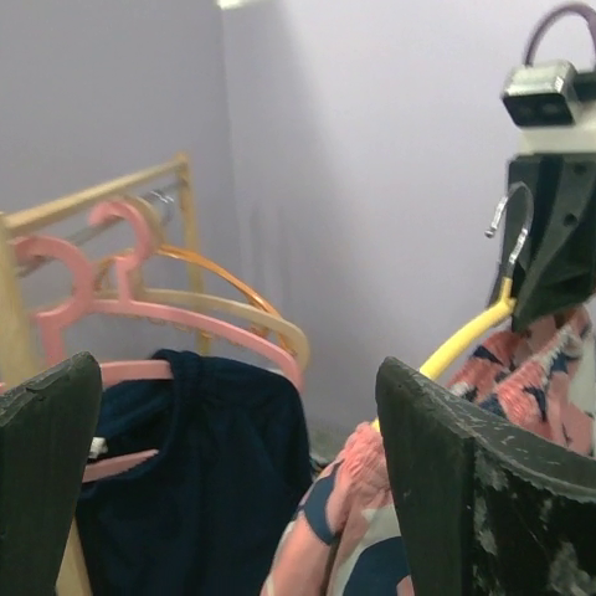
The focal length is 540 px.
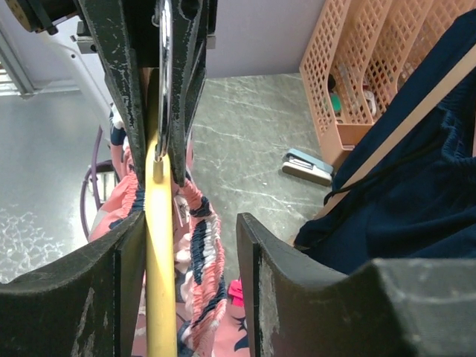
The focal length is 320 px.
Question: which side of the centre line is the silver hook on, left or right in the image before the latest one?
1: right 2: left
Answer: 1

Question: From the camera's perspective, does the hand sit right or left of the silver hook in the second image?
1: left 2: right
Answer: 2

